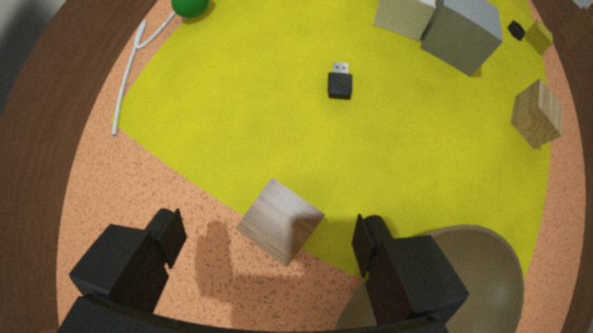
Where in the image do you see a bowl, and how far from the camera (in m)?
[481, 277], 0.122 m

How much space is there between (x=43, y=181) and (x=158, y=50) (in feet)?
5.717

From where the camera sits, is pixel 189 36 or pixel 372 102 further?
pixel 189 36

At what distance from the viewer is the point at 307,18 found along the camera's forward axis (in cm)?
19.1

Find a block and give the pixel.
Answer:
[279,222]

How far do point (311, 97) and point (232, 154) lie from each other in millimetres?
73

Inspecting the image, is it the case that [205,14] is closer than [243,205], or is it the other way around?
[243,205]

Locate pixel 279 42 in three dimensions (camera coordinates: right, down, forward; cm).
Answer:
(-1.5, -11.1, 18.6)

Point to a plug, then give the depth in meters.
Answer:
(340, 81), 0.163 meters

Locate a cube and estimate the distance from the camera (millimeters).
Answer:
[404, 16], 158 millimeters

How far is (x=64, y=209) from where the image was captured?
0.167 m

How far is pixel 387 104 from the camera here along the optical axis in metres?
0.166

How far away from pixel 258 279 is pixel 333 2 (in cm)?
26.0

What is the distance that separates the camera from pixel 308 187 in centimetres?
15.6

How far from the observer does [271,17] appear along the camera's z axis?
0.638 feet

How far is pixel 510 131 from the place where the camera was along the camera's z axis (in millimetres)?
154

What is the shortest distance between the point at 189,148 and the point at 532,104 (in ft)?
0.981

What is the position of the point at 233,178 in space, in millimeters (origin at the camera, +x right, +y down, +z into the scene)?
(-44, 8, 161)

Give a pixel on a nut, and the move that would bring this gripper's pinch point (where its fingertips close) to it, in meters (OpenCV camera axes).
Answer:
(515, 31), offset (0.304, -0.208, 0.065)

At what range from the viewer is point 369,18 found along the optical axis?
18.8cm

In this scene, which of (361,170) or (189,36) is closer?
(361,170)

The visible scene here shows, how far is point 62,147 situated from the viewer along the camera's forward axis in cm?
93.2
